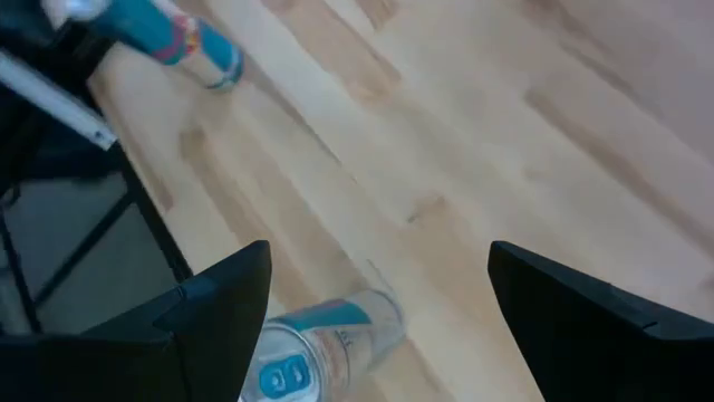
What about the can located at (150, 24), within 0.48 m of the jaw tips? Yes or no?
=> Yes
